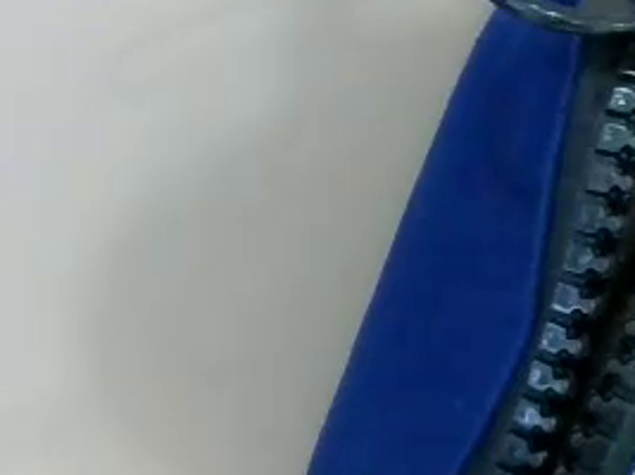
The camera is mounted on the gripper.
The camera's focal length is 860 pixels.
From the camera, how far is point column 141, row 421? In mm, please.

276 mm.

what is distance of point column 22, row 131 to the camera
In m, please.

0.261 m.

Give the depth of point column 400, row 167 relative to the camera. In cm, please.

25.1 cm.

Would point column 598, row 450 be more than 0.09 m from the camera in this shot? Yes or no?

Yes.

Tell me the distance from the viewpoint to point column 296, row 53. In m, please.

0.248 m.

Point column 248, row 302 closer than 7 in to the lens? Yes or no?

No.

